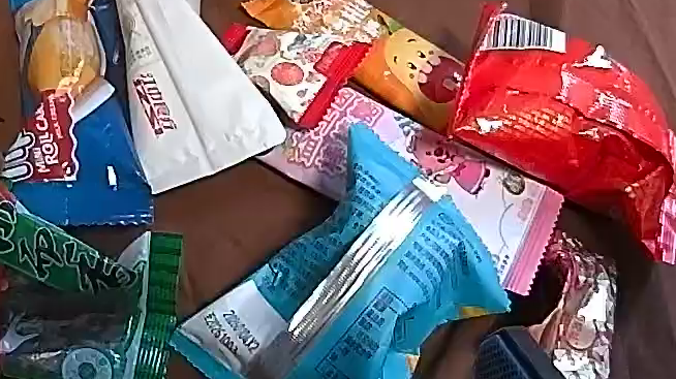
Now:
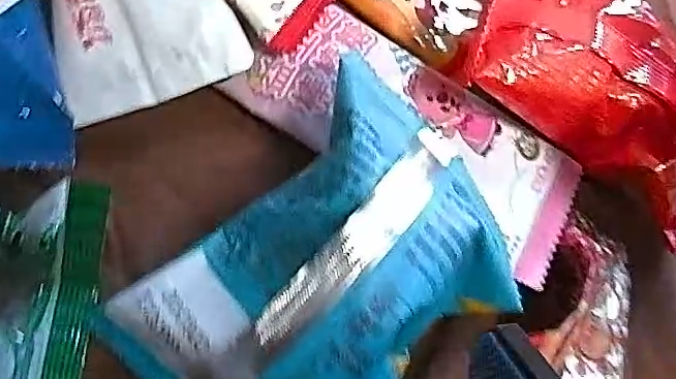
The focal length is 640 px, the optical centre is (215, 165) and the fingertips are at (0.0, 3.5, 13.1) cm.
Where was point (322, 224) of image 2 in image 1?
[335, 250]
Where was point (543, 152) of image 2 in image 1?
[527, 187]
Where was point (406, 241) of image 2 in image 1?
[398, 255]
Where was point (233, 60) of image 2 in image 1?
[270, 137]
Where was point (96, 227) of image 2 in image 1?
[172, 268]
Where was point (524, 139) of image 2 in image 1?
[510, 179]
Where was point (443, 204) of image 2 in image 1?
[428, 228]
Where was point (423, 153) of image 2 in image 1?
[415, 192]
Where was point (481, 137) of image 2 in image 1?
[472, 180]
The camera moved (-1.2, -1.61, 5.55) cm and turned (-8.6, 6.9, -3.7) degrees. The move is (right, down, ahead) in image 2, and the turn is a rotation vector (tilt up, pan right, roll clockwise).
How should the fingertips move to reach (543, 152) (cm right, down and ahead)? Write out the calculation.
In image 1: (527, 187)
Lens distortion: significant, but it mostly cancels in the depth
Without the rotation = (527, 187) rotated by (8.6, -6.9, 3.7) degrees = (438, 109)
Shift in x = 438 - 543 = -105 px
Pixels from centre = 438 - 215 = 223 px
Depth = (focal length * move right - pixels from centre * move ahead) / shift = (640 * (-1.2) - 223 * 5.55) / (-105) = (-768 - 1237.65) / (-105) = -2005.65 / (-105) = 19.1 cm
Right of the camera ~ 10.8 cm
Down from the camera ~ -0.4 cm
Offset = (right, down, depth) - fingertips = (10.8, -0.4, 19.1) - (0.0, 3.5, 13.1) = (10.8, -3.9, 6.0) cm
Would closing now pinch that exact spot? no
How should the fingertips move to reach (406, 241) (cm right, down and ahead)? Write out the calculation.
In image 1: (398, 255)
Lens distortion: small
Without the rotation = (398, 255) rotated by (8.6, -6.9, 3.7) degrees = (313, 166)
Shift in x = 313 - 406 = -93 px
Pixels from centre = 313 - 215 = 98 px
Depth = (focal length * move right - pixels from centre * move ahead) / shift = (640 * (-1.2) - 98 * 5.55) / (-93) = (-768 - 543.9) / (-93) = -1311.9 / (-93) = 14.1 cm
Right of the camera ~ 4.4 cm
Down from the camera ~ 1.7 cm
Offset = (right, down, depth) - fingertips = (4.4, 1.7, 14.1) - (0.0, 3.5, 13.1) = (4.4, -1.8, 1.0) cm
Would closing now pinch that exact spot? maybe
